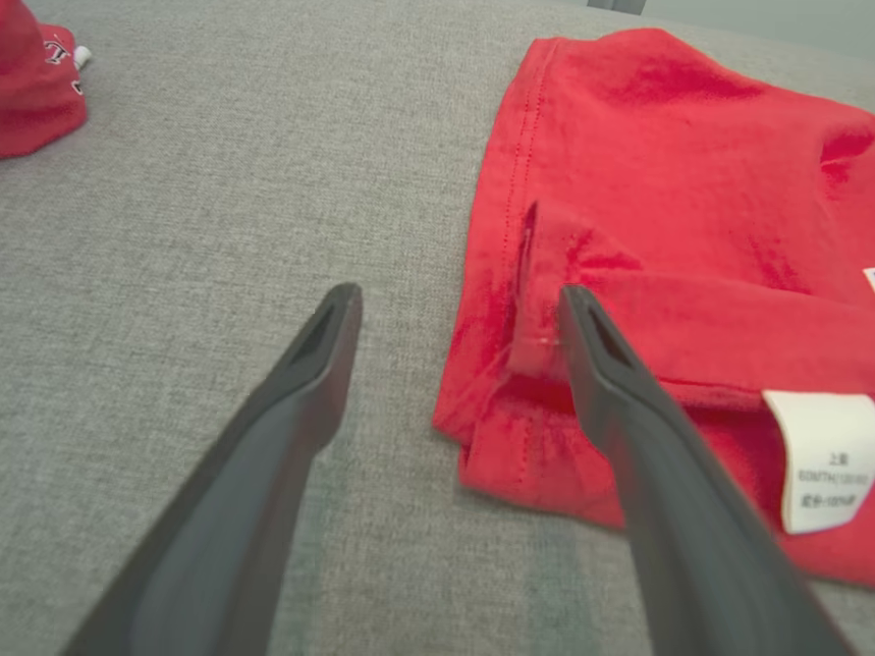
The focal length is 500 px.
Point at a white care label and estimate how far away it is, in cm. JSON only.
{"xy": [832, 428], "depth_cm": 10.8}
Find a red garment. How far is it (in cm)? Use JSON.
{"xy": [696, 190], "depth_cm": 18.5}
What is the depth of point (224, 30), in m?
0.238
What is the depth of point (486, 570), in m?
0.107
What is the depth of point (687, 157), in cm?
19.7
